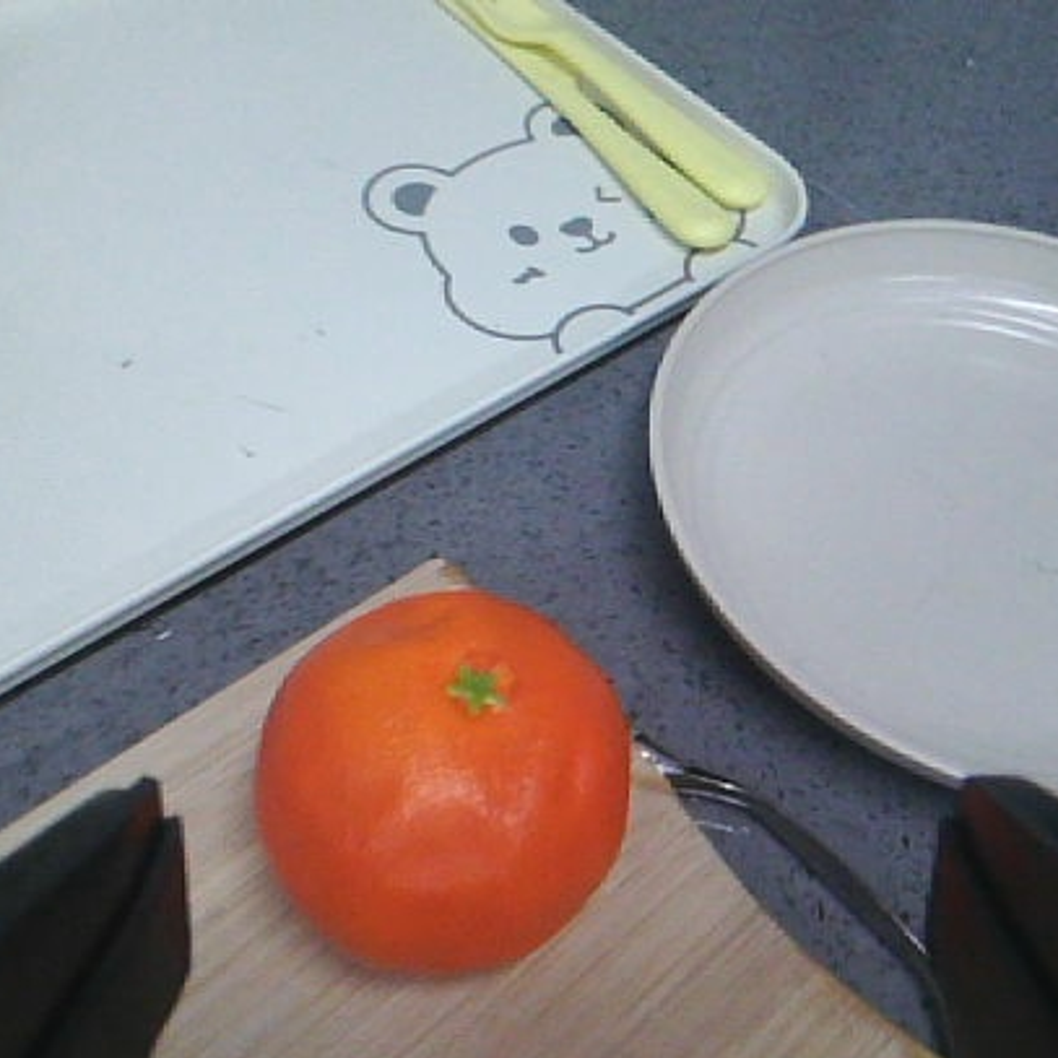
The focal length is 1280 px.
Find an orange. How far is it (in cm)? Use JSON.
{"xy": [440, 794], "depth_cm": 22.0}
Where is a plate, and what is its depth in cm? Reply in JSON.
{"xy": [1002, 495], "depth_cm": 36.3}
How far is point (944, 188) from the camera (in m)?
0.451
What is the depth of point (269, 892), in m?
0.257
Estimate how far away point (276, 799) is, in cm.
22.9
